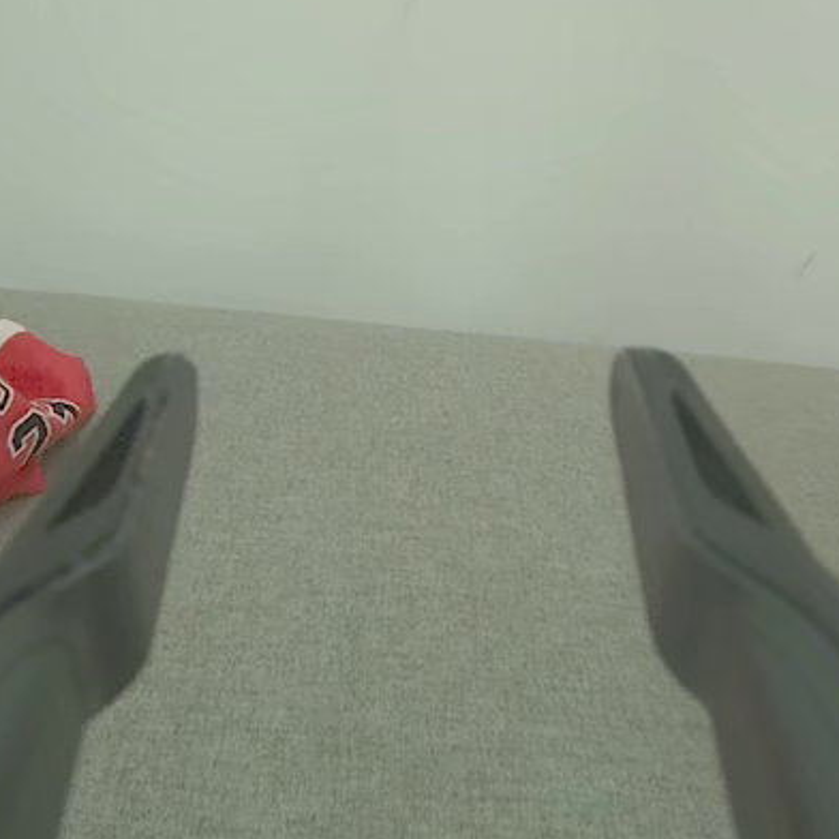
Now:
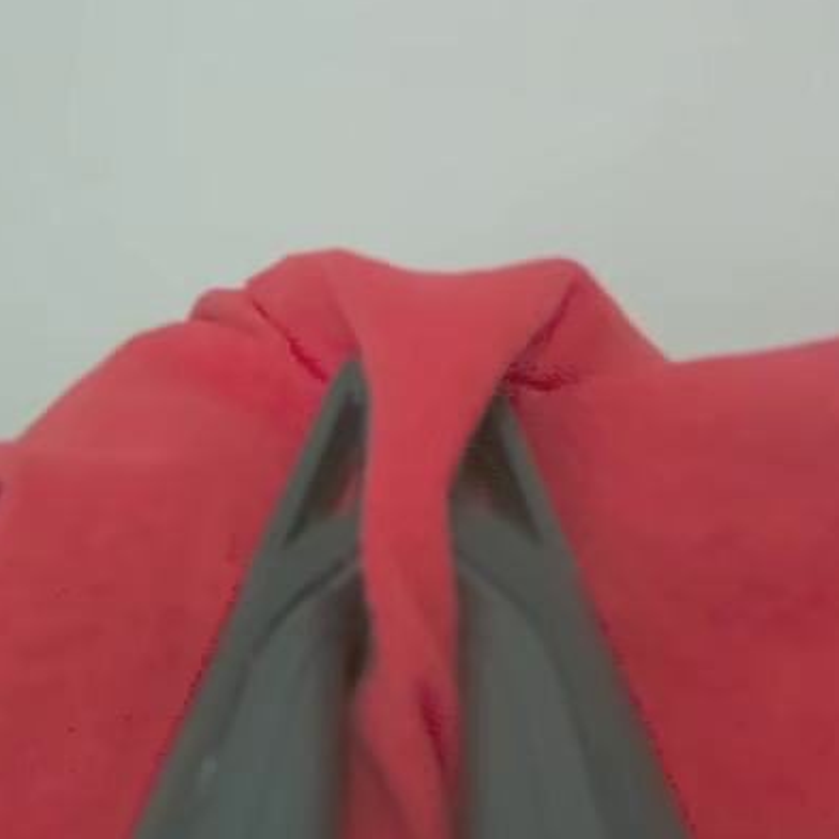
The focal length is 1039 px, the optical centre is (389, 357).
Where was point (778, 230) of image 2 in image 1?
out of view
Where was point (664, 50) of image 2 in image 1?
out of view
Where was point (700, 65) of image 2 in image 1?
out of view
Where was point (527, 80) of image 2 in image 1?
out of view
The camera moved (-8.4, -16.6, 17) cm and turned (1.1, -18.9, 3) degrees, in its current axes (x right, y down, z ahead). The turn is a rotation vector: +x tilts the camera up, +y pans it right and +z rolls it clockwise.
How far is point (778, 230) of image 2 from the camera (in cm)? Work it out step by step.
In image 1: out of view, so can't triangulate
Depth ≈ 40.9 cm
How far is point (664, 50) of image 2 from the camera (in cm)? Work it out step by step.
In image 1: out of view, so can't triangulate
Depth ≈ 39.4 cm
